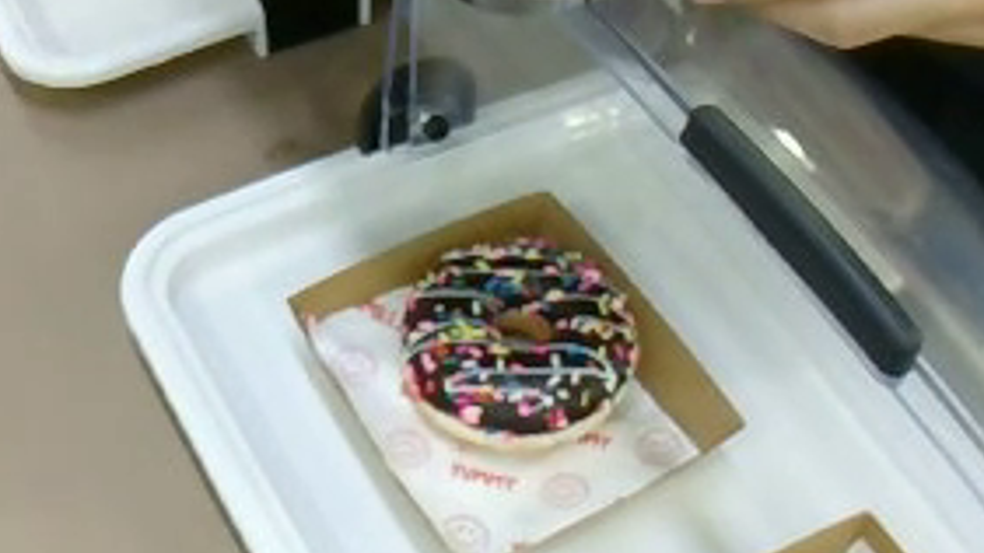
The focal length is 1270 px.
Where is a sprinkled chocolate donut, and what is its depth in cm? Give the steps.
Location: (523, 355)
Edge pixels: (404, 344), (635, 344)
Apparent size = 635 − 404 = 231 px
Real size ≈ 9.1 cm
Depth = focal length × real size ÷ apparent size = 1270 × 9.1 ÷ 231 = 50.0 cm
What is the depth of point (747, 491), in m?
0.50
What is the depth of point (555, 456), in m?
0.50
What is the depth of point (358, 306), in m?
0.52
